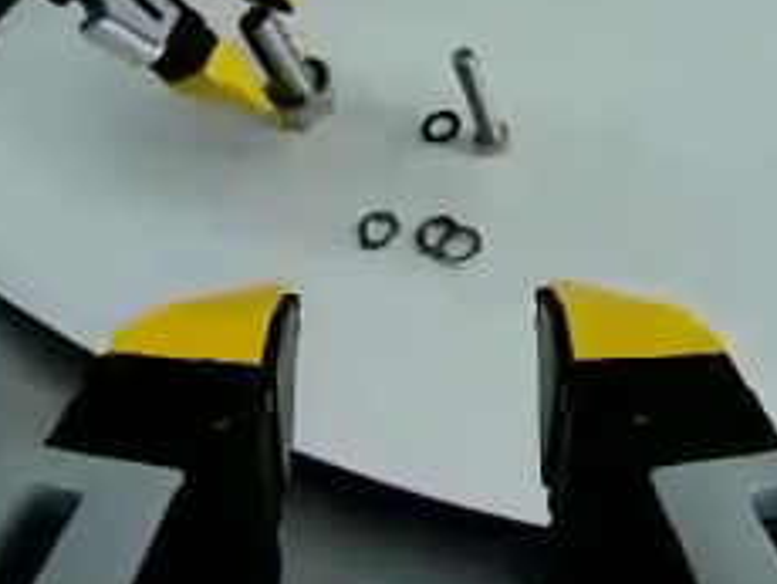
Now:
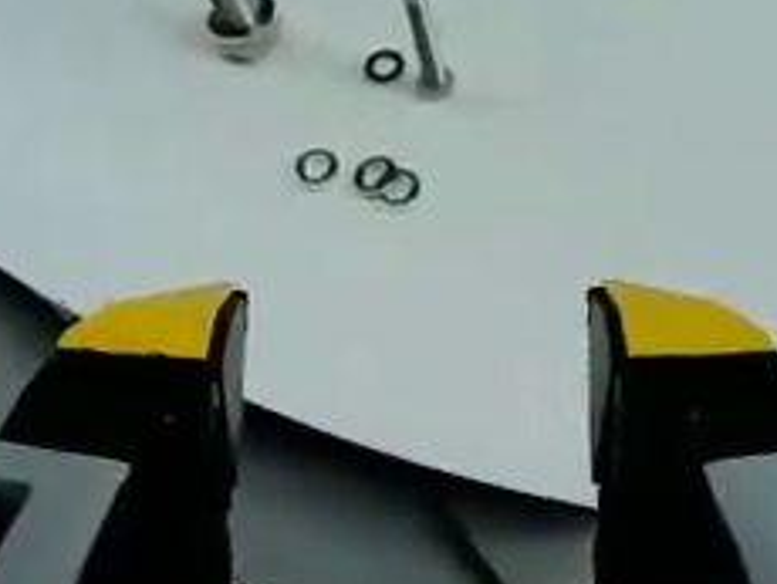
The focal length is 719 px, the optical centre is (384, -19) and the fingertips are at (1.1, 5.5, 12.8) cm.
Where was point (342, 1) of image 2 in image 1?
[396, 64]
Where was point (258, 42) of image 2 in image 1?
[314, 110]
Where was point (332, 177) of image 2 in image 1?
[394, 239]
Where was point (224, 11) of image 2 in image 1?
[280, 82]
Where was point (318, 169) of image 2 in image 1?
[380, 231]
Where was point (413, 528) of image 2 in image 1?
[484, 579]
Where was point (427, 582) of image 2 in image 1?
out of view
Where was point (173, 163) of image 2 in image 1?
[237, 233]
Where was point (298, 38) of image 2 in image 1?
[354, 104]
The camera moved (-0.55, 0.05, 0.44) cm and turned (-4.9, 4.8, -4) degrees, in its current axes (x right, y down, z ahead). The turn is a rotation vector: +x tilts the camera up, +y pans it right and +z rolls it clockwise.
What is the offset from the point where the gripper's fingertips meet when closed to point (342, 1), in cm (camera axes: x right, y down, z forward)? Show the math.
Match in image 1: (396, 64)
Lens distortion: small
Without the rotation = (396, 64) rotated by (4.9, -4.8, 4) degrees = (332, 1)
Disparity in x = 332 − 342 = -10 px
Pixels from centre = 332 − 384 = -52 px
Depth = (focal length × move right − pixels from centre × move ahead) ÷ disparity = (719 × (-0.55) − (-52) × 0.44) ÷ (-10) = (-395.45 − (-22.88)) ÷ (-10) = -372.57 ÷ (-10) = 37.3 cm
Right of the camera = (x − centre x) × depth ÷ focal length = (342 − 384) × 37.3 ÷ 719 = -2.2 cm
Down from the camera = (y − centre y) × depth ÷ focal length = (1 − (-19)) × 37.3 ÷ 719 = 1.0 cm
Offset = (right, down, depth) − fingertips = (-2.2, 1.0, 37.3) − (1.1, 5.5, 12.8) = (-3.3, -4.5, 24.5) cm
Would the fingertips close on that exact spot? no
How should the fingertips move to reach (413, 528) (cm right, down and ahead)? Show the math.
Match in image 1: (484, 579)
Lens distortion: too large to triangulate
Depth ≈ 19.1 cm
Right of the camera ≈ 1.0 cm
Down from the camera ≈ 18.6 cm
Offset = (right, down, depth) − fingertips = (1.0, 18.6, 19.1) − (1.1, 5.5, 12.8) = (-0.1, 13.1, 6.3) cm
Would the fingertips close on that exact spot? no
